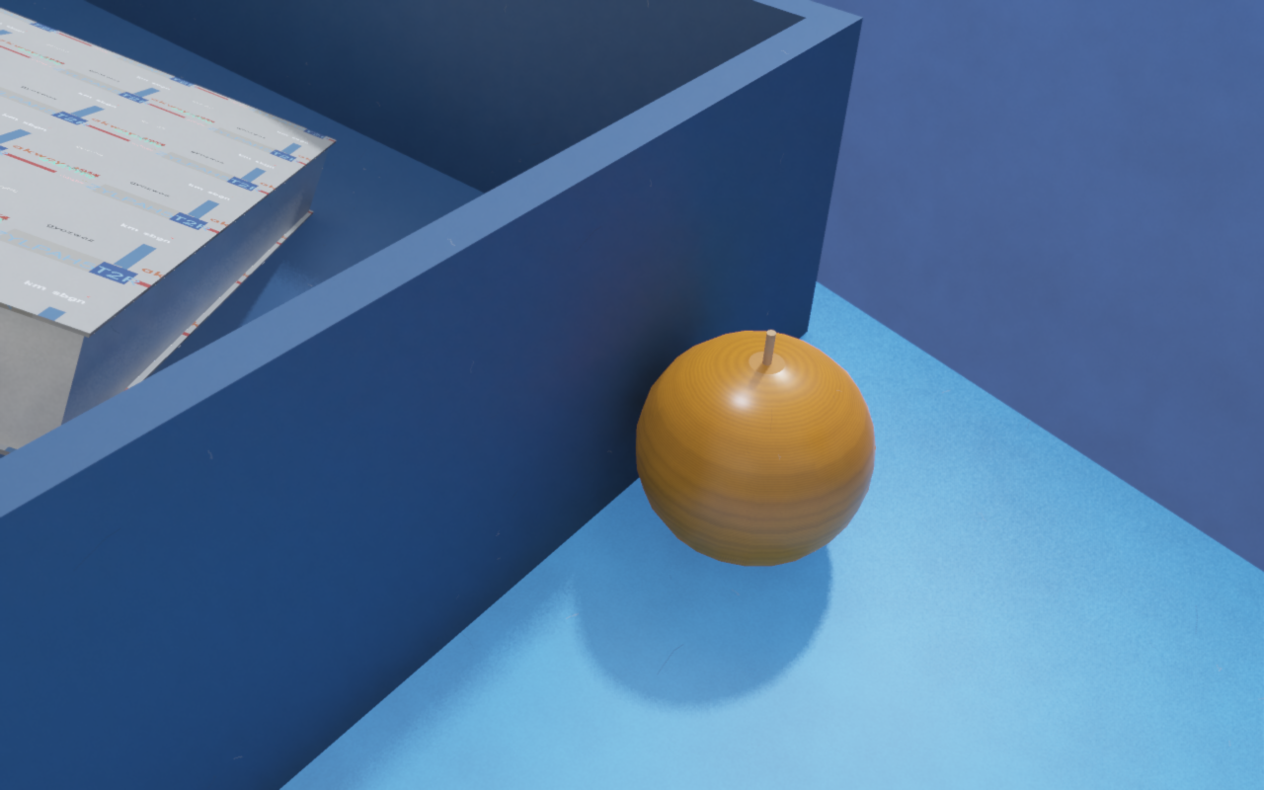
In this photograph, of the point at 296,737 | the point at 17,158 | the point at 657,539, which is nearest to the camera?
the point at 296,737

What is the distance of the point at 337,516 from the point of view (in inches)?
9.67

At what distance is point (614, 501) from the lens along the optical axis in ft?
1.155

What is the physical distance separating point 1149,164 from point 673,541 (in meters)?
0.510

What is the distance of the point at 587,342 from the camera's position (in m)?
0.298

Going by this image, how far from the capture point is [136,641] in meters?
0.214

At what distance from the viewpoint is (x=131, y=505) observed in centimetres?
19.8

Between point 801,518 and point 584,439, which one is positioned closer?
point 801,518

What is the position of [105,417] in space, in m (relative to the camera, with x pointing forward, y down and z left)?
(0.196, 0.004, 0.091)

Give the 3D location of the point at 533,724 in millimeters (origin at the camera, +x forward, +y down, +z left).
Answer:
(291, 84, 25)

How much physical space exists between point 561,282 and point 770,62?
95 mm

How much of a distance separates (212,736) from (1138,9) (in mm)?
650

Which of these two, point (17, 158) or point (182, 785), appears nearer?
point (182, 785)

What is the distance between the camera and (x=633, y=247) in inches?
11.63

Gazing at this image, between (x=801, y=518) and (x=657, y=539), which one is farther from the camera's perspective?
(x=657, y=539)

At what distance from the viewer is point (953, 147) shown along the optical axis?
81.5cm

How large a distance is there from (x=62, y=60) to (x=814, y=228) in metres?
0.269

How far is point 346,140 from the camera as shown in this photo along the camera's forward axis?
0.512 m

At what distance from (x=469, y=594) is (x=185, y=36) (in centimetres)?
39.7

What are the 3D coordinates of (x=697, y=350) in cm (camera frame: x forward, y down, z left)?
(31.8, -1.3, -1.8)

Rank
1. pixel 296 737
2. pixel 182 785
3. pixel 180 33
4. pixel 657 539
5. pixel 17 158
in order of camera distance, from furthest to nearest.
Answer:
1. pixel 180 33
2. pixel 657 539
3. pixel 17 158
4. pixel 296 737
5. pixel 182 785

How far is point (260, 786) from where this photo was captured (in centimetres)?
26.7

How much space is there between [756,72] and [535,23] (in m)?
0.132
